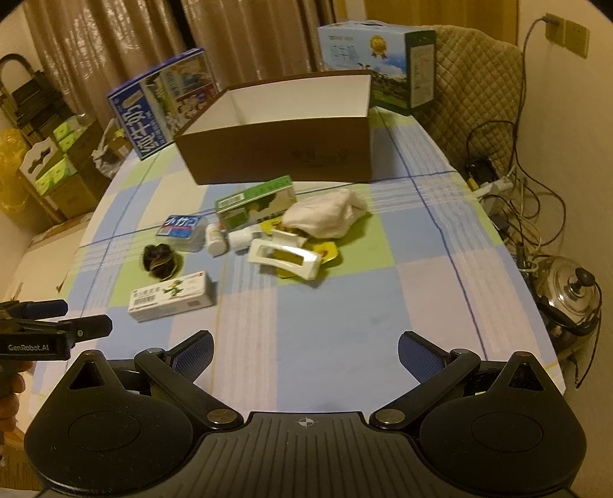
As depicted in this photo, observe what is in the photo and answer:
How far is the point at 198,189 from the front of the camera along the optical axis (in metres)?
0.521

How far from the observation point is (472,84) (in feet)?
2.011

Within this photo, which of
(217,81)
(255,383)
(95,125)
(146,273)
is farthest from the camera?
(217,81)

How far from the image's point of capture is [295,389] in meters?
0.272

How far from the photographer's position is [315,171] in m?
0.446

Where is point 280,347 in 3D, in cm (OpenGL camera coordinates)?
(-2.8, -8.9, -30.3)

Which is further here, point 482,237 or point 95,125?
point 95,125

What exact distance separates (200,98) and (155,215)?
14.80 inches

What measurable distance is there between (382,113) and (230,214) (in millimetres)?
436

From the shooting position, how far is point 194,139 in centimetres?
43.2

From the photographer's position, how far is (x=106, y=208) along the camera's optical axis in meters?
0.568

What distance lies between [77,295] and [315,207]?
1.538 ft

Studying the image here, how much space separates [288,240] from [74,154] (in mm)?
1300

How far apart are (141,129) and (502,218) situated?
1034 mm

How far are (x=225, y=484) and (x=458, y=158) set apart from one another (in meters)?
0.997

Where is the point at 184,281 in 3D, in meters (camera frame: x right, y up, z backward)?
(-0.160, -0.021, -0.351)

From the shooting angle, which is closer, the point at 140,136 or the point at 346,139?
the point at 346,139

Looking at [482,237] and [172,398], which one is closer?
[172,398]

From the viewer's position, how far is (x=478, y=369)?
0.248ft

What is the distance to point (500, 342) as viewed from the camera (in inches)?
9.91

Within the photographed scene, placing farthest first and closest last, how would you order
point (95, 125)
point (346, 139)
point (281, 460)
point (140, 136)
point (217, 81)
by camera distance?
point (217, 81), point (95, 125), point (140, 136), point (346, 139), point (281, 460)

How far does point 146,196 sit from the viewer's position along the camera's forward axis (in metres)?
0.554

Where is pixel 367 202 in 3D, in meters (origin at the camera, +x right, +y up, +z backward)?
(0.091, 0.094, -0.416)
